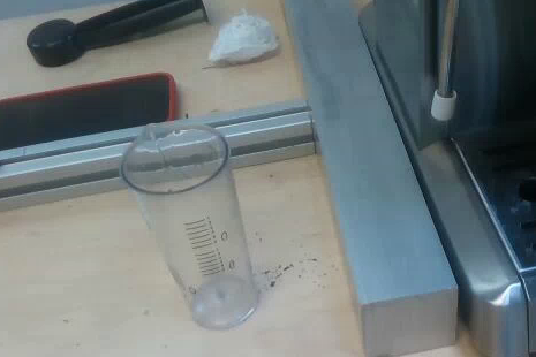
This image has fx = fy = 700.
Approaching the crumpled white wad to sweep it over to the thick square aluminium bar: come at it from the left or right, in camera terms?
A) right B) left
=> B) left
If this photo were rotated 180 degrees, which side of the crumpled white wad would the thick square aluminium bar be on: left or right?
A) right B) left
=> B) left
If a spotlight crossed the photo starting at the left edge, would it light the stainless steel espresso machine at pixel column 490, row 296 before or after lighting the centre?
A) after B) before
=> A) after
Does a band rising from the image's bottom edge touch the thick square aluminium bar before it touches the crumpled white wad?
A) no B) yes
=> B) yes
